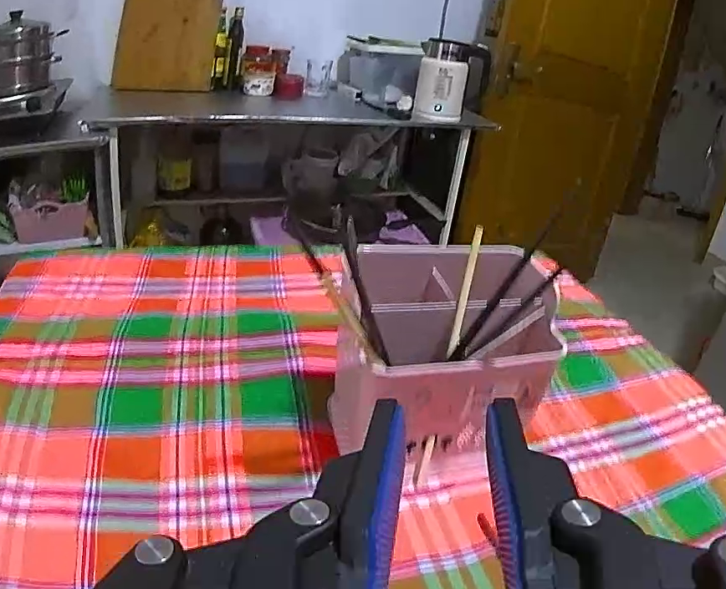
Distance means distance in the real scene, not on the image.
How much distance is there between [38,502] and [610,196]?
2.257 meters

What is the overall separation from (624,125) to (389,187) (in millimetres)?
1020

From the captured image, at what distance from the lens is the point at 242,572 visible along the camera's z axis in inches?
2.67

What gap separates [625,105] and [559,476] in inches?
83.65

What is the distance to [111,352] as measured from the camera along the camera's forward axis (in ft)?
1.409

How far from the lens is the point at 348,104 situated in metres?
1.493

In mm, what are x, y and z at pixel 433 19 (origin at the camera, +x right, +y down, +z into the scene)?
(228, -1012, 1688)

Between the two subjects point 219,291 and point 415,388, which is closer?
point 415,388

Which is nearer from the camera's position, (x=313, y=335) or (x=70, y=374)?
(x=70, y=374)

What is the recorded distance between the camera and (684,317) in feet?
6.845

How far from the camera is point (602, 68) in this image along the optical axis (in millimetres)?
1644

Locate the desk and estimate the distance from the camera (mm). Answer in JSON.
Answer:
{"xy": [122, 433], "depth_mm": 357}

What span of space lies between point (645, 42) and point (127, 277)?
79.41 inches

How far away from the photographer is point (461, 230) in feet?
5.857

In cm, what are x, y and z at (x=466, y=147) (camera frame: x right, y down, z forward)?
(30.8, -45.0, 150.3)

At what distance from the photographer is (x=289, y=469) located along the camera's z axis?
35.6 cm

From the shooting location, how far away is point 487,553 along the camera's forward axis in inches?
12.13

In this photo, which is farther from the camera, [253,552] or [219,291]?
[219,291]
